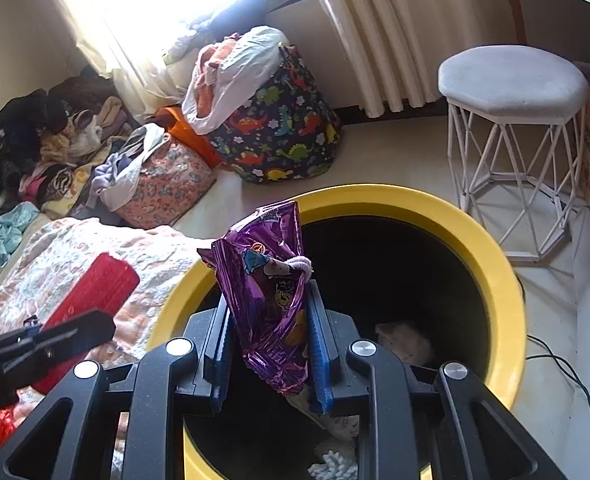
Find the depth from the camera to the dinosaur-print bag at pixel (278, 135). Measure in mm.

1093 mm

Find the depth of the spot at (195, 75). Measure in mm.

1074 mm

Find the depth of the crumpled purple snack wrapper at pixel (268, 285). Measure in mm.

112 mm

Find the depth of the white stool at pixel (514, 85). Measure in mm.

405 mm

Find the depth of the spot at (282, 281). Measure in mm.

115 mm

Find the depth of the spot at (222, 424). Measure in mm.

234 mm

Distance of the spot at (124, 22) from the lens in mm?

1182 mm

